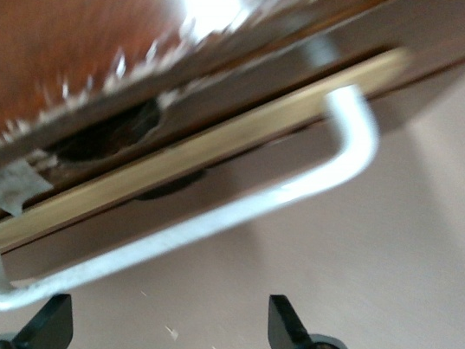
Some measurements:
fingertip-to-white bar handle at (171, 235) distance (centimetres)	6.6
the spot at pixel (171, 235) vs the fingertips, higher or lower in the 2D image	higher
